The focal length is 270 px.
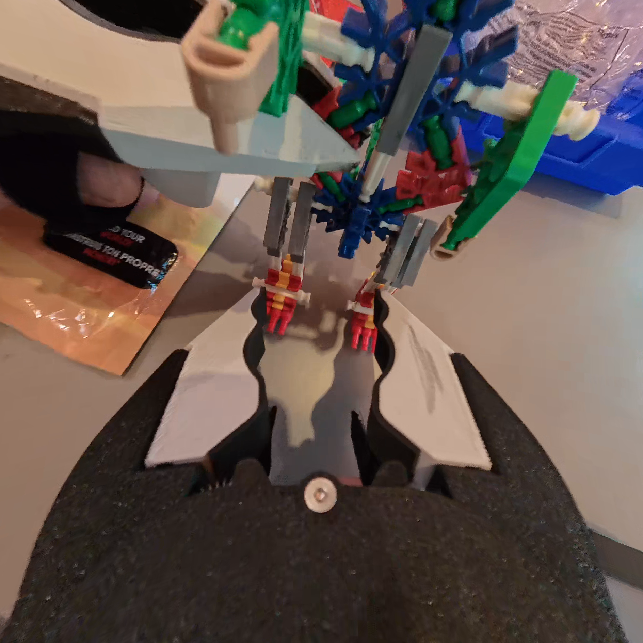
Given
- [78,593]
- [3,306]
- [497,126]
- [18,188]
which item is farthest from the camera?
[497,126]

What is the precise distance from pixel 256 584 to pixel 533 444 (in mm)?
65

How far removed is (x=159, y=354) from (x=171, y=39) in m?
0.140

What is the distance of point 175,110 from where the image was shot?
6.1cm

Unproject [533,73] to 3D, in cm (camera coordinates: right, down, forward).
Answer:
(15.2, -17.7, 19.4)

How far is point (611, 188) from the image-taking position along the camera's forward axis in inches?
8.24

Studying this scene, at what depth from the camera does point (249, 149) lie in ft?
0.228

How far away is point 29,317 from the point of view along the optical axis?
14.3cm

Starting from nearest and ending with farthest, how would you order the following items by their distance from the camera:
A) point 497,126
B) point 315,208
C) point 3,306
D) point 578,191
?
1. point 315,208
2. point 3,306
3. point 497,126
4. point 578,191

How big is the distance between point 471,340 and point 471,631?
0.533 feet

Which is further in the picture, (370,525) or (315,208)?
(315,208)

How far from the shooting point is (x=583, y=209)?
0.215 meters

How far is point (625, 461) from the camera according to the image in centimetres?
16.4

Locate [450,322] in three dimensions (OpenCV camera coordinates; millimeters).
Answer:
(85, 1, 180)

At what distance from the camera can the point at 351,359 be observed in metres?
0.168

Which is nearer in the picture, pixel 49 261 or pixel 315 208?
pixel 315 208

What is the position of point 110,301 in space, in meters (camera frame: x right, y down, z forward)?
(-0.116, -0.011, 0.152)

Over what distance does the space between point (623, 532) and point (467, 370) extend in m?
0.175

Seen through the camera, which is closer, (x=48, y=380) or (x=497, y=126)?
(x=48, y=380)

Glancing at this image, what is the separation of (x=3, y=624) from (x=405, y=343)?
21.2 centimetres

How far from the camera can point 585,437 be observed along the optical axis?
0.166 m

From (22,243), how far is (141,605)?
19.9 centimetres

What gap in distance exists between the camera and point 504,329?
0.595ft
